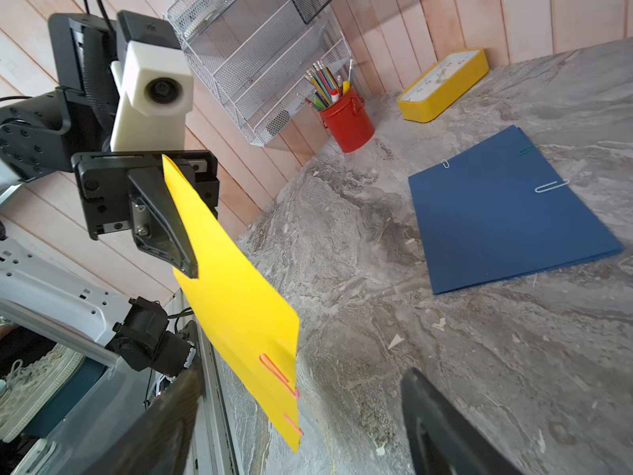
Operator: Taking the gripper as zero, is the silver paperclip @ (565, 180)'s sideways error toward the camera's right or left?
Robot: right
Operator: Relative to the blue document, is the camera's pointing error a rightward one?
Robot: no
